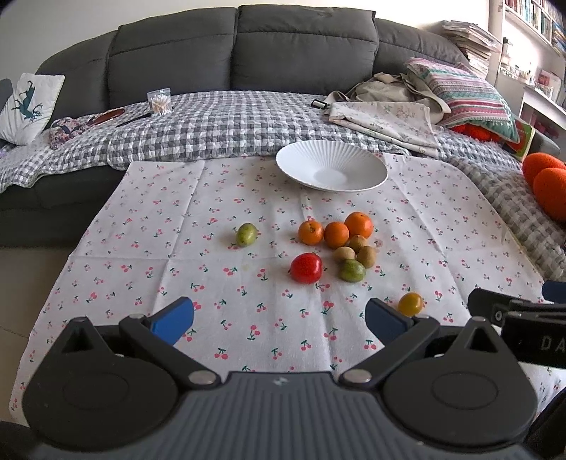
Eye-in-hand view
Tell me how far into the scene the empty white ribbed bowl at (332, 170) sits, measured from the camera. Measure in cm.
52 centimetres
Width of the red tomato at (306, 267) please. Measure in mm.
40 millimetres
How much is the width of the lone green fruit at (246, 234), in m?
0.03 metres
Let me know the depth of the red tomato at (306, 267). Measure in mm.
304 millimetres
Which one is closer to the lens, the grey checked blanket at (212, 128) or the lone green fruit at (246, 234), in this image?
the lone green fruit
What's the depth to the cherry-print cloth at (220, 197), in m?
0.45 metres
